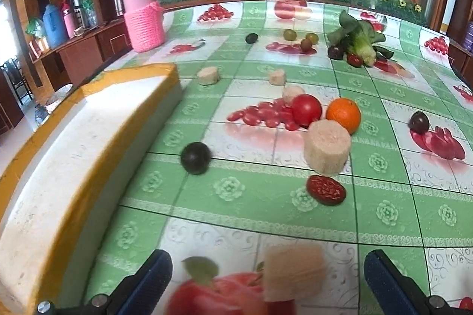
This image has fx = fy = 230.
For my lab report, what is the width of the red date located at column 326, row 190 (millimeters)?
19 millimeters.

Give me the depth of the pale sugarcane chunk located at column 326, row 140.
[a] 168 millimeters
[b] 634 millimeters
[c] 86 millimeters
[d] 326 millimeters
a

How long is it, the red date located at column 326, row 190?
[a] 18 millimeters
[b] 30 millimeters
b

Could you estimate how far the dark round fruit located at column 195, row 157 is from the camera?
[a] 170 millimeters
[b] 353 millimeters
[c] 82 millimeters
a

